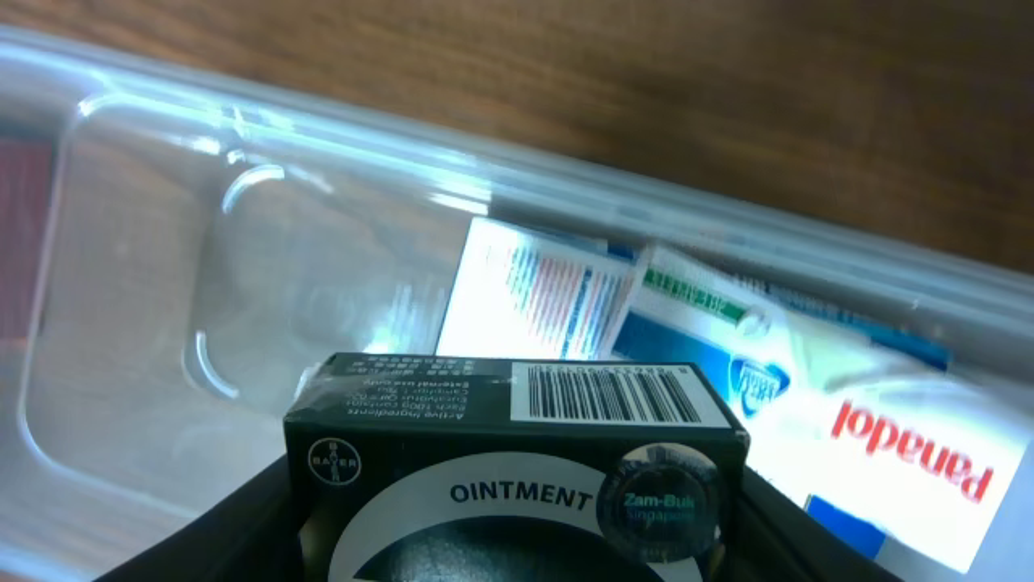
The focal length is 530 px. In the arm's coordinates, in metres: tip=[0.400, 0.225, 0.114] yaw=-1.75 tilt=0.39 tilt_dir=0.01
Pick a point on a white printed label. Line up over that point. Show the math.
White printed label: at (630, 395)
Where the gripper would land: (511, 481)
Gap right in the picture ~ 0.019 m
Gap up in the picture ~ 0.020 m
Picture right, in the arm's axes = (cos(yaw), sin(yaw)) = (cos(-1.75), sin(-1.75)) = (-0.178, -0.984)
Picture up, in the arm's axes = (-sin(yaw), cos(yaw)) = (0.984, -0.178)
Move = gap right * picture right + gap up * picture up = 0.019 * (-0.178, -0.984) + 0.020 * (0.984, -0.178) = (0.016, -0.022) m
Goal = tip + move = (0.400, 0.225) + (0.016, -0.022) = (0.416, 0.203) m
Distance to move = sqrt(0.016**2 + (-0.022)**2) = 0.027 m
Lined up already (within 0.02 m)? 0.027 >= 0.02, so no
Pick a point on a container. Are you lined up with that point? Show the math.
Container: at (264, 207)
Where the gripper would land: (511, 481)
Gap right in the picture ~ -0.117 m
Gap up in the picture ~ 0.062 m
Picture right, in the arm's axes = (cos(yaw), sin(yaw)) = (cos(-1.75), sin(-1.75)) = (-0.178, -0.984)
Picture up, in the arm's axes = (-sin(yaw), cos(yaw)) = (0.984, -0.178)
Move = gap right * picture right + gap up * picture up = -0.117 * (-0.178, -0.984) + 0.062 * (0.984, -0.178) = (0.082, 0.104) m
Goal = tip + move = (0.400, 0.225) + (0.082, 0.104) = (0.482, 0.329) m
Distance to move = sqrt(0.082**2 + 0.104**2) = 0.132 m
Lined up (within 0.02 m)? 0.132 >= 0.02, so no
